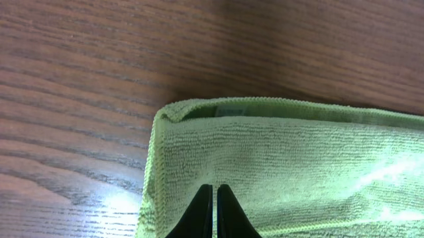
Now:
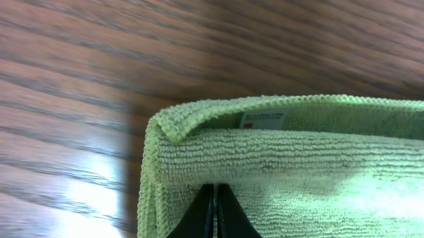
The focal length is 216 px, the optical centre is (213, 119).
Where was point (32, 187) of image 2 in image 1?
[96, 168]
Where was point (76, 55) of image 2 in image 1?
[125, 86]
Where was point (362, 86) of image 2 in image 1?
[308, 100]
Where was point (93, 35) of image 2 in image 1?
[135, 74]
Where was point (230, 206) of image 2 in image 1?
on the gripper
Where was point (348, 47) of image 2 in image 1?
[296, 74]
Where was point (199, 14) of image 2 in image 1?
[198, 59]
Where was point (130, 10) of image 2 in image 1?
[157, 58]
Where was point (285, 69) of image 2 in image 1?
[255, 90]
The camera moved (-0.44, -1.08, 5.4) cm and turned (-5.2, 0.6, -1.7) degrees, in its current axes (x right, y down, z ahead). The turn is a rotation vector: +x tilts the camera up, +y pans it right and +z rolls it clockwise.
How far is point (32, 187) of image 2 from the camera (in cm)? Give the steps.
In image 1: (96, 168)
Lens distortion: small
With the camera's turn undone = (96, 168) rotated by (5.2, -0.6, 1.7) degrees = (94, 145)
Shift in x = 94 - 32 = 62 px
Pixels from centre = 94 - 213 = -119 px
Depth = (focal length * move right - pixels from centre * move ahead) / shift = (216 * (-0.44) - (-119) * 5.4) / 62 = (-95.04 - (-642.6)) / 62 = 547.56 / 62 = 8.8 cm
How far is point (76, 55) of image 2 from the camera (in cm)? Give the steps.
In image 1: (125, 86)
Lens distortion: small
With the camera's turn undone = (125, 86) rotated by (5.2, -0.6, 1.7) degrees = (122, 63)
Shift in x = 122 - 76 = 46 px
Pixels from centre = 122 - 213 = -91 px
Depth = (focal length * move right - pixels from centre * move ahead) / shift = (216 * (-0.44) - (-91) * 5.4) / 46 = (-95.04 - (-491.4)) / 46 = 396.36 / 46 = 8.6 cm
